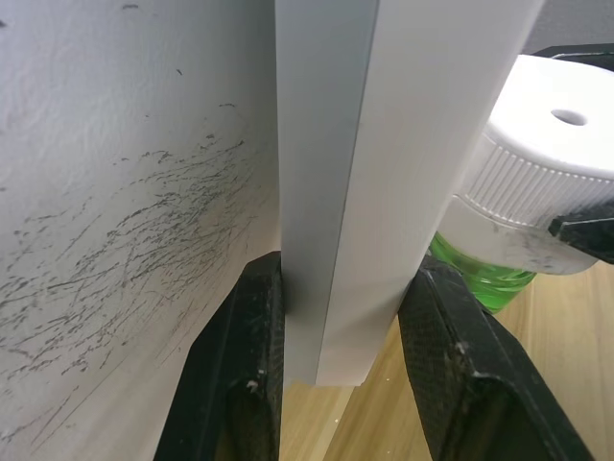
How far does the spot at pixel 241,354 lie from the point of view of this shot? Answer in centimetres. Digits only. 6.3
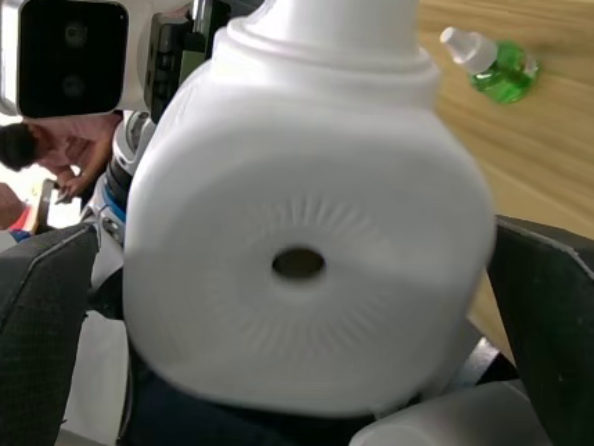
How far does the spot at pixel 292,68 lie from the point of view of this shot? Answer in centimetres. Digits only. 7.6
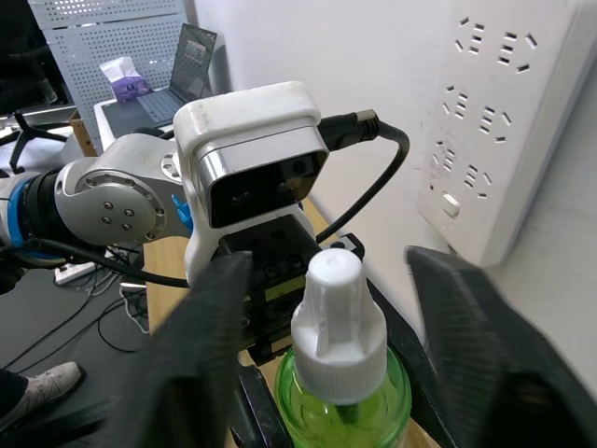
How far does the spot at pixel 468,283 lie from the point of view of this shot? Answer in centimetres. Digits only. 7.5
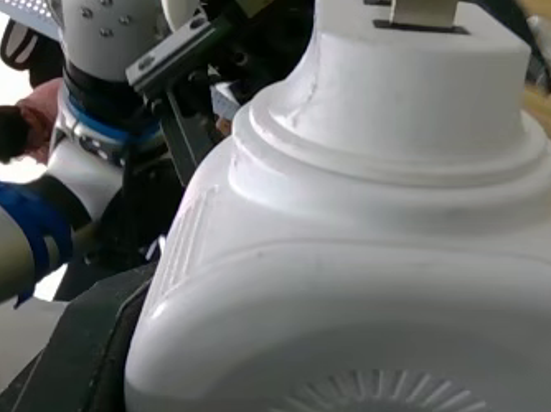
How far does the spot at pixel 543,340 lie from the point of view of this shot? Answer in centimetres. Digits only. 6.2
